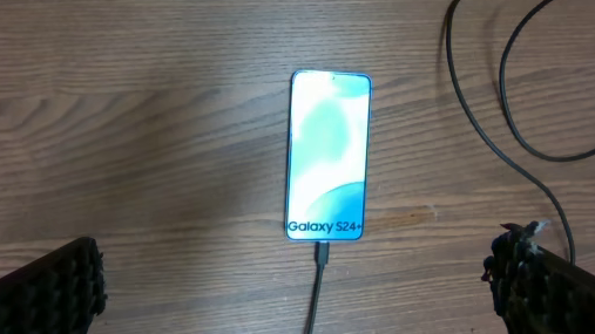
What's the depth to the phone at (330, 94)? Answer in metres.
0.353 metres from the camera.
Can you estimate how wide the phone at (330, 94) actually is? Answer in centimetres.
The phone at (330, 94): about 7.3 centimetres.
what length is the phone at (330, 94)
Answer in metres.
0.157 metres end to end.
